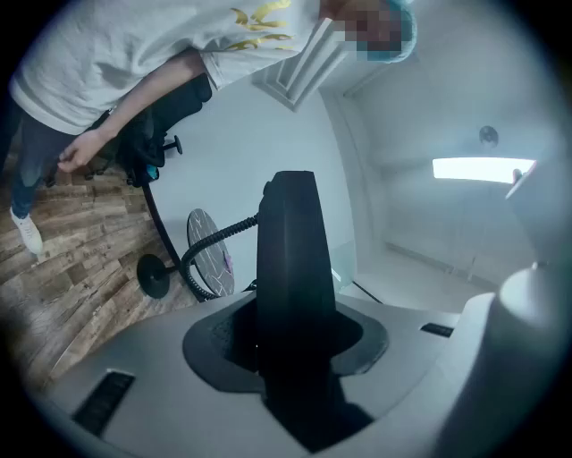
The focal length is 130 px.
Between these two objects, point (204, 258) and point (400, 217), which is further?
point (400, 217)

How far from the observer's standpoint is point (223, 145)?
4.154 feet

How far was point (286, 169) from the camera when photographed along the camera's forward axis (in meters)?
1.517

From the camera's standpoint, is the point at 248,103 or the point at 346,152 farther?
the point at 346,152

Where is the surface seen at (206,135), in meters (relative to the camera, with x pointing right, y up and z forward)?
(-0.844, 0.986, 1.185)

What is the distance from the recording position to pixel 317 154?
1.581 metres

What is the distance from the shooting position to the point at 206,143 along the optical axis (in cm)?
120.7

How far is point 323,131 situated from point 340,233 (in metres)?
1.439

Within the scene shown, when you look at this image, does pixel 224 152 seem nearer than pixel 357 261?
Yes

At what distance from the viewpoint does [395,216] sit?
2.095 meters

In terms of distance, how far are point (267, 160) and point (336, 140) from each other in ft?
3.362

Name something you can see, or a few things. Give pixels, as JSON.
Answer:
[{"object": "coiled cord", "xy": [215, 237]}]

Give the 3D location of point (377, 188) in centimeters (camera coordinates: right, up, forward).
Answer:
(167.7, 68.5, 211.1)

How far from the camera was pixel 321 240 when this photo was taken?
0.082 m

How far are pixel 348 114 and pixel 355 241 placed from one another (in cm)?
213.1

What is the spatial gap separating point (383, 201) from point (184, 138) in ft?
10.512

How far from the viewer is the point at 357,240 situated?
2179 millimetres

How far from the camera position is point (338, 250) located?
1946 millimetres
